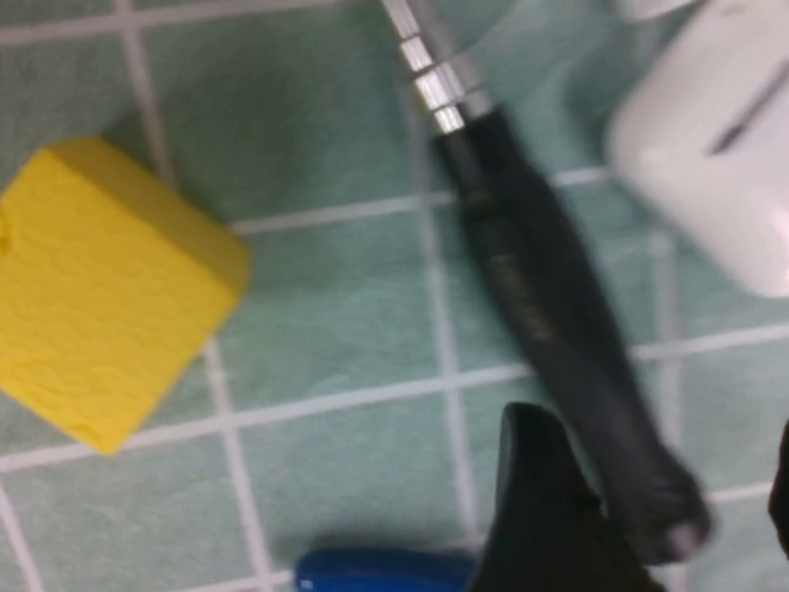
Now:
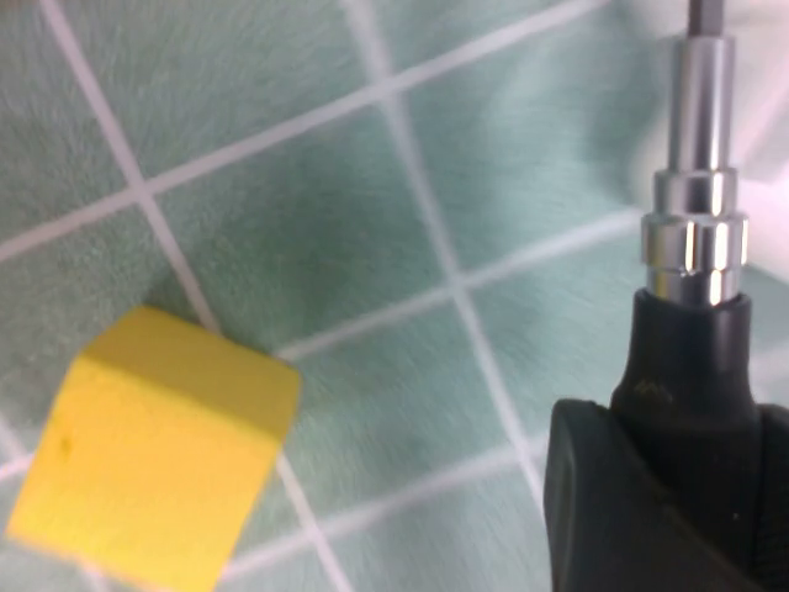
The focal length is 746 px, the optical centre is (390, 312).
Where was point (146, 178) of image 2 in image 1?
[135, 8]
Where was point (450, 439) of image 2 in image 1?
[383, 353]
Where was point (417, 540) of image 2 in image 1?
[326, 449]
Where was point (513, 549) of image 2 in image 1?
[417, 475]
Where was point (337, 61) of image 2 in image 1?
out of view
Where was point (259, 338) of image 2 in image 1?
[215, 207]
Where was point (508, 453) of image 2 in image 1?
[435, 378]
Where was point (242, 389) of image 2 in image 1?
[196, 240]
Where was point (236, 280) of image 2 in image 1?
[204, 140]
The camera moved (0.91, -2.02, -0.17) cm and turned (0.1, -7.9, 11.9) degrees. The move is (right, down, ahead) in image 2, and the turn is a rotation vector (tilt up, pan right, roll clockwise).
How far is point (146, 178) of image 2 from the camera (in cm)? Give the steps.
Same point in image 1: (135, 8)
Lens distortion: small
With the camera's turn undone = (135, 8) rotated by (-0.1, 7.9, -11.9) degrees = (191, 68)
Parallax in y = 68 - 178 = -110 px
Pixels from centre = 68 - 312 = -244 px
Depth = (focal length * move down - pixels from centre * move ahead) / parallax = (746 * (-2.02) - (-244) * (-0.17)) / (-110) = (-1506.92 - 41.48) / (-110) = -1548.4 / (-110) = 14.1 cm
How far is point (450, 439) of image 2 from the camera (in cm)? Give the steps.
Same point in image 1: (383, 353)
Lens distortion: small
With the camera's turn undone = (383, 353) rotated by (-0.1, 7.9, -11.9) degrees = (495, 345)
Parallax in y = 345 - 439 = -94 px
Pixels from centre = 345 - 312 = 33 px
Depth = (focal length * move down - pixels from centre * move ahead) / parallax = (746 * (-2.02) - 33 * (-0.17)) / (-94) = (-1506.92 - (-5.61)) / (-94) = -1501.31 / (-94) = 16.0 cm
